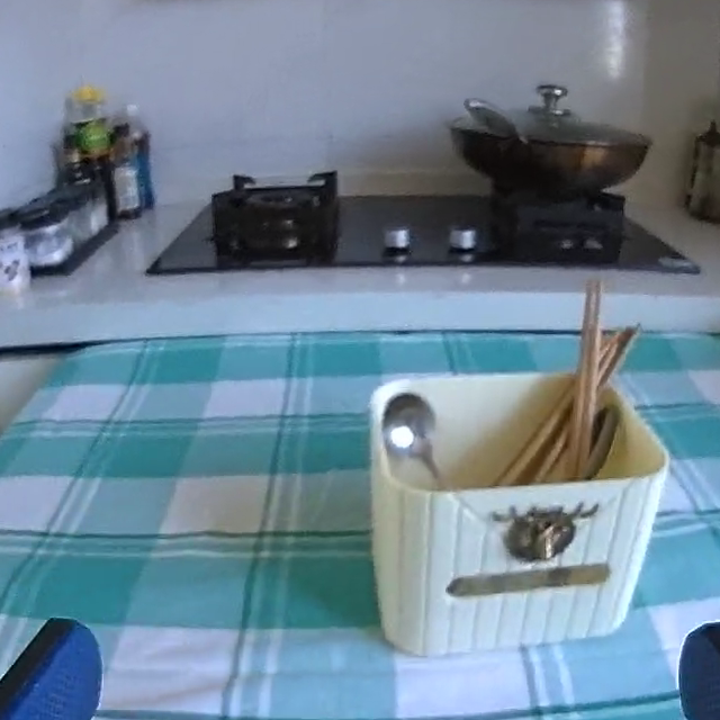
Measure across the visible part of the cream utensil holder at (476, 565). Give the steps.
Real span ~ 15.9 cm
Edge pixels: (371, 517), (656, 509)
Apparent span = sqrt((656 - 371)**2 + (517 - 509)**2) = 285 px
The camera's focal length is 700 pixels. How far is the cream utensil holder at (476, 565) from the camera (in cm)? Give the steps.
Depth = focal length * real span / apparent span = 700 * 15.9 / 285 = 39.1 cm
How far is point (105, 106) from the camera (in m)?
1.16
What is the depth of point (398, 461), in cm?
44.4
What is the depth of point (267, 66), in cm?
115.8
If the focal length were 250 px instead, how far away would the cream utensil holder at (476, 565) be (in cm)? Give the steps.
Depth = focal length * real span / apparent span = 250 * 15.9 / 285 = 13.9 cm
